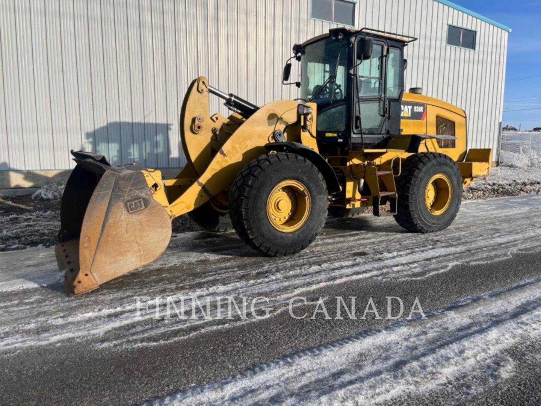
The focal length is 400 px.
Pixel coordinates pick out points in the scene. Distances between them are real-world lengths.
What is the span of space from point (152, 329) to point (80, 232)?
1.10 metres

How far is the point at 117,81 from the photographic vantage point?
9.80 meters

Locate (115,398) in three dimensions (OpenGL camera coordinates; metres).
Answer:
(-0.83, -1.04, -2.16)

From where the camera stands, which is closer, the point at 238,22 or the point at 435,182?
the point at 435,182

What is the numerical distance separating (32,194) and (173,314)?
7.60 meters

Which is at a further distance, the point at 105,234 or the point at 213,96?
the point at 213,96

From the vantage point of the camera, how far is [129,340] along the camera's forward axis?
276 cm

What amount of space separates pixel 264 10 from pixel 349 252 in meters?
8.73

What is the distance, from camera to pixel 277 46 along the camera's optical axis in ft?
37.8

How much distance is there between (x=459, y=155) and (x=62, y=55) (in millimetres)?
8786

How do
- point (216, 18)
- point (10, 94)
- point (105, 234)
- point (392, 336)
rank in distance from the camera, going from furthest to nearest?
1. point (216, 18)
2. point (10, 94)
3. point (105, 234)
4. point (392, 336)

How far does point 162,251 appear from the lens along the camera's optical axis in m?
3.80

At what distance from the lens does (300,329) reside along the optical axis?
2910 millimetres

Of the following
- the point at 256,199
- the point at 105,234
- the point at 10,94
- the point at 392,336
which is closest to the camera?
the point at 392,336

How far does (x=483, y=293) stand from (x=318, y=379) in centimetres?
207

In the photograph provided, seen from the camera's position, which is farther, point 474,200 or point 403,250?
point 474,200

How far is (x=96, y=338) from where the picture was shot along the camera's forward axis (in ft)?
9.11

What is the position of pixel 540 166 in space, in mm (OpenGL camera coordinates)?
(11535, 1565, -17281)

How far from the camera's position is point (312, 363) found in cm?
248

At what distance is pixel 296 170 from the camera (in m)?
4.57

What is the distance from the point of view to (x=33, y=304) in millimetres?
3320

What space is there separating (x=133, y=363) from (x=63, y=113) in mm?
8582

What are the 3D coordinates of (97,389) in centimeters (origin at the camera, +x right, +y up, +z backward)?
(-96, -103, -224)
